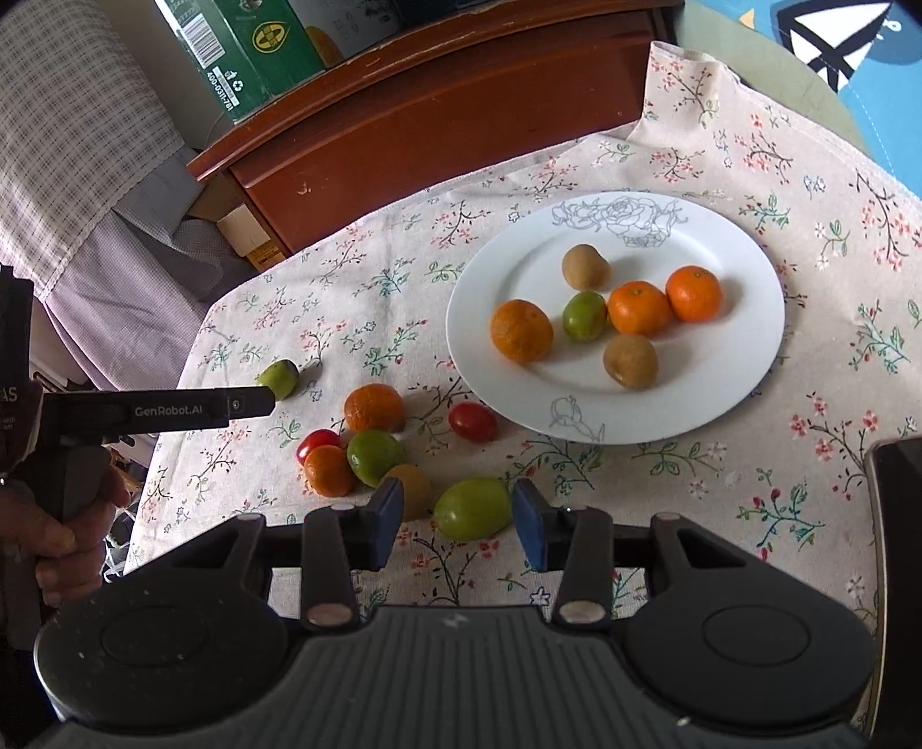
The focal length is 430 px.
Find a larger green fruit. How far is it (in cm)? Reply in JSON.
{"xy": [473, 507], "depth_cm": 17.7}
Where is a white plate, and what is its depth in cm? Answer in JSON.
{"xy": [743, 358], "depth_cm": 17.6}
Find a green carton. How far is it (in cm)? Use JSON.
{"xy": [248, 52], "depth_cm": 25.1}
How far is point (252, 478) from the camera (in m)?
0.272
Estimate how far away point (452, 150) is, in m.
0.358
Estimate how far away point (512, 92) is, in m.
0.310
